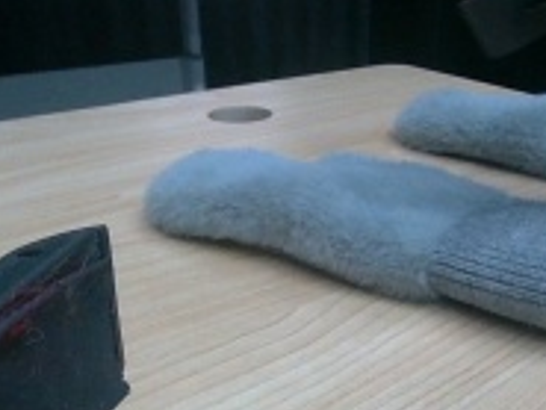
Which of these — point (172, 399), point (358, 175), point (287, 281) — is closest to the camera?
point (172, 399)

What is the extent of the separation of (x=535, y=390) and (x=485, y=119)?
231mm

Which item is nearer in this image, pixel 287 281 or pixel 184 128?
pixel 287 281

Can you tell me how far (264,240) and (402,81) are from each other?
389 mm

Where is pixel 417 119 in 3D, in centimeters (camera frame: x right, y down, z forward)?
(9.7, -5.7, 42.1)

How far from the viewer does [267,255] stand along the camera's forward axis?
0.966 ft

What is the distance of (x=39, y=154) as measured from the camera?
43.8 centimetres

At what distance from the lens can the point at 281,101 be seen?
556mm

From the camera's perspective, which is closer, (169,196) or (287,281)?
(287,281)

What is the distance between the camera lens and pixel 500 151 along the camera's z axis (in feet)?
1.26

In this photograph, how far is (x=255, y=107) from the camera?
0.54 meters

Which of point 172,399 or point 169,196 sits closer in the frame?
point 172,399

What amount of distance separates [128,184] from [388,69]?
39.1cm

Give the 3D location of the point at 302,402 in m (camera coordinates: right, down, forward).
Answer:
(0.010, 0.062, 0.198)

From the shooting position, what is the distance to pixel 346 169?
0.30m

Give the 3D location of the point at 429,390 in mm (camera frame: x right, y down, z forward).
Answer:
(51, 60, 200)

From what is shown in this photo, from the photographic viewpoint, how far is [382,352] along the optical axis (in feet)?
0.72

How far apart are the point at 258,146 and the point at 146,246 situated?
0.16m

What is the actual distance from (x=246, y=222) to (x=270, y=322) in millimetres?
60

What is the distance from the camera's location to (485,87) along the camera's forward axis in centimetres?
60.3

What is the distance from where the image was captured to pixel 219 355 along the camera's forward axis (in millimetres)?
224

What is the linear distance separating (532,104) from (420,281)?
200mm

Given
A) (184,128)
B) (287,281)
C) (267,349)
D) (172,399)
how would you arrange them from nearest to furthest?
(172,399)
(267,349)
(287,281)
(184,128)
